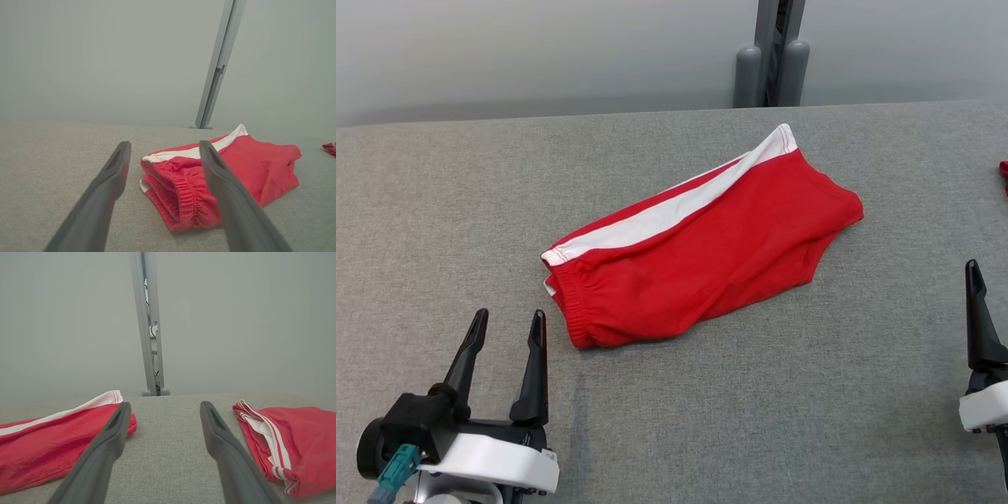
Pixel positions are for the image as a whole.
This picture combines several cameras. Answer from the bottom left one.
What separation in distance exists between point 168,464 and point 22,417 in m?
0.352

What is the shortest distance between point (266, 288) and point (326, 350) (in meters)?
0.320

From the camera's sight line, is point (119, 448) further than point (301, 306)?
No

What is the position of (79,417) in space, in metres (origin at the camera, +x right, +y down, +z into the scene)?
(-0.157, 0.071, 0.300)

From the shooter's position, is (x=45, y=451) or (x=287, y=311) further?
(x=287, y=311)

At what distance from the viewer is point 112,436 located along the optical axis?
7.8 cm

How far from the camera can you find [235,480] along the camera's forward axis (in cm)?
6.1

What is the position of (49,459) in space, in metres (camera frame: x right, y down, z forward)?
(-0.150, 0.103, 0.210)

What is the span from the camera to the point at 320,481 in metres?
0.155

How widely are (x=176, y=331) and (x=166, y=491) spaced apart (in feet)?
1.696

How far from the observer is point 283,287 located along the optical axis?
1.785 ft

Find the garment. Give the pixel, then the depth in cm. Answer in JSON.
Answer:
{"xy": [8, 452], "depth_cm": 22.2}

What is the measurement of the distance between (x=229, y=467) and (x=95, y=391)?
2.320ft

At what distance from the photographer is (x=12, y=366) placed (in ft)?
2.127

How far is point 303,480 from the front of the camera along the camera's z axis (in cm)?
15.7

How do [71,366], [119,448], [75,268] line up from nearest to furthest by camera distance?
[119,448] < [75,268] < [71,366]

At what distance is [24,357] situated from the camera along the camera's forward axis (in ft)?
2.082

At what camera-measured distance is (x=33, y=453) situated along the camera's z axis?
20.6cm
